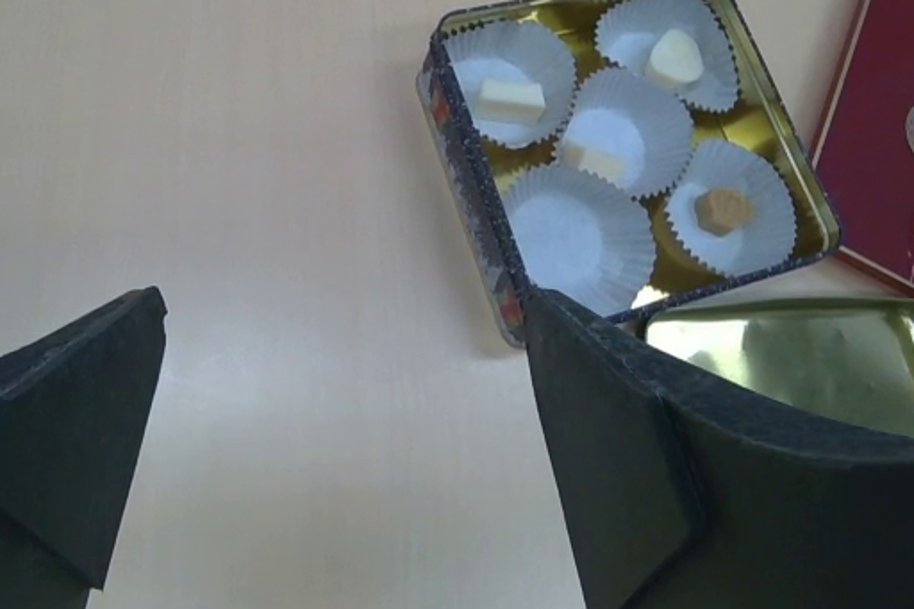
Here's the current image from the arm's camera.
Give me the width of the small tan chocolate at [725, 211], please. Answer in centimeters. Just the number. 2.9
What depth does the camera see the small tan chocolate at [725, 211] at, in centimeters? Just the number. 37.5
